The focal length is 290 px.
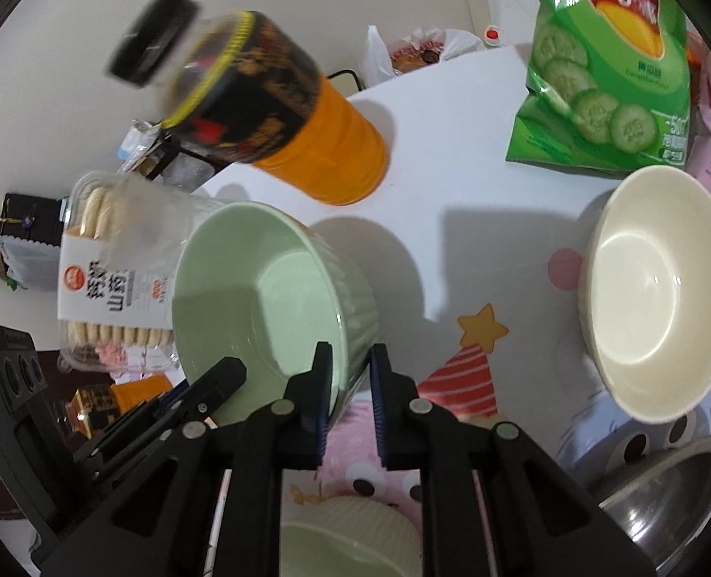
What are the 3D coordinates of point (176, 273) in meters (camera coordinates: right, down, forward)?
(-0.097, -0.008, 0.135)

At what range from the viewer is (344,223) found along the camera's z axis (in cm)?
17.6

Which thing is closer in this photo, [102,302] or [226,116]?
[226,116]

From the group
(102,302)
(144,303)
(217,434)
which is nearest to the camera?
(217,434)

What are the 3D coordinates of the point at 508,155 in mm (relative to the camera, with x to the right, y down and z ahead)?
(81, -69, 124)

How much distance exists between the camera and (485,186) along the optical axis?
0.448 ft

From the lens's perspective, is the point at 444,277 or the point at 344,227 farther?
the point at 344,227

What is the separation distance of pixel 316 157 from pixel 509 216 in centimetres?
10.3

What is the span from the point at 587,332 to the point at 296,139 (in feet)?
0.513

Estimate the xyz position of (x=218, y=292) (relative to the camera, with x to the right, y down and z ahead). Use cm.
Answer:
(-8.2, 0.3, 15.9)

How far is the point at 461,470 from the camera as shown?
0.053 metres

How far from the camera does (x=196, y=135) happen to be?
0.083 meters

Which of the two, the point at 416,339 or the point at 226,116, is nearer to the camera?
the point at 226,116

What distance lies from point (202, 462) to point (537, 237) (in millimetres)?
163

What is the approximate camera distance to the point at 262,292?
6.77 inches

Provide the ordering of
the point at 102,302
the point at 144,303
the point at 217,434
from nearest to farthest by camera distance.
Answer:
the point at 217,434 → the point at 102,302 → the point at 144,303

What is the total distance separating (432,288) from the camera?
15.0 centimetres

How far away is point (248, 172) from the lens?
0.726 feet

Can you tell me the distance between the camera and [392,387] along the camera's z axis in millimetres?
92

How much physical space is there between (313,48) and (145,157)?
55.9 centimetres

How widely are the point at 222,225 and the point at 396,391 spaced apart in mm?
114

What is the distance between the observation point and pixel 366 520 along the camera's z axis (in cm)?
15.9

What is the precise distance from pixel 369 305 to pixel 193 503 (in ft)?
0.340
